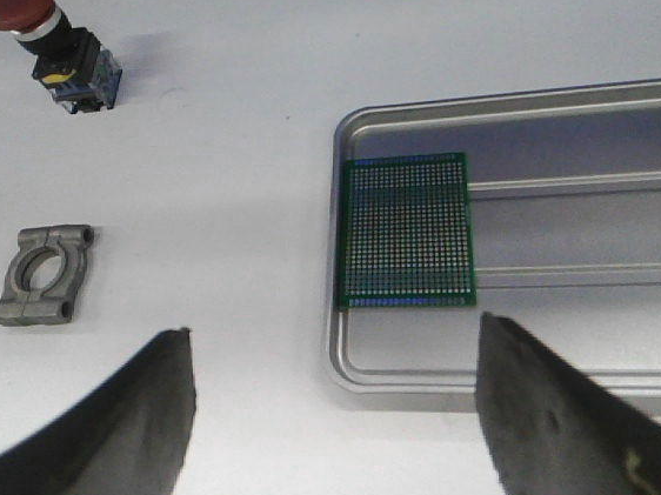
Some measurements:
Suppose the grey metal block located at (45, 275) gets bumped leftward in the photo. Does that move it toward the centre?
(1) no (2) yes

1

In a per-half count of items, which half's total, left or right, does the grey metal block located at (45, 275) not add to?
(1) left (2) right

2

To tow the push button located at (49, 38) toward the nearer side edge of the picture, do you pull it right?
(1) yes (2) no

2

